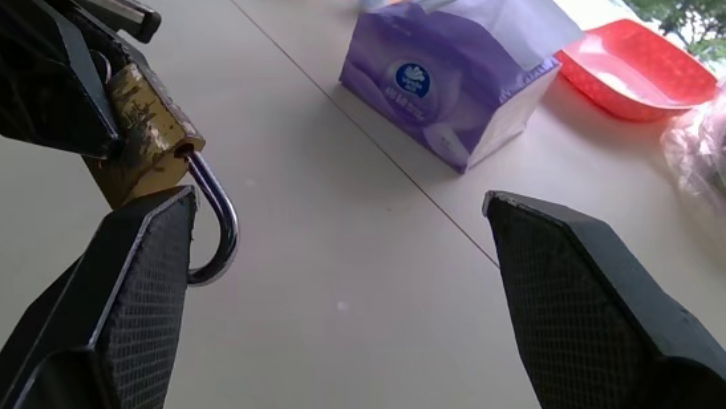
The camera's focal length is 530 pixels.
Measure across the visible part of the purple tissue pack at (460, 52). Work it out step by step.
Actual size: about 12.6 cm
Edges: (396, 4), (534, 109)
Size in the image = sqrt((534 - 396)^2 + (109 - 4)^2) = 173 px
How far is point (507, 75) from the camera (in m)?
0.320
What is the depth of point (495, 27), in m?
0.331
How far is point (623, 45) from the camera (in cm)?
51.6
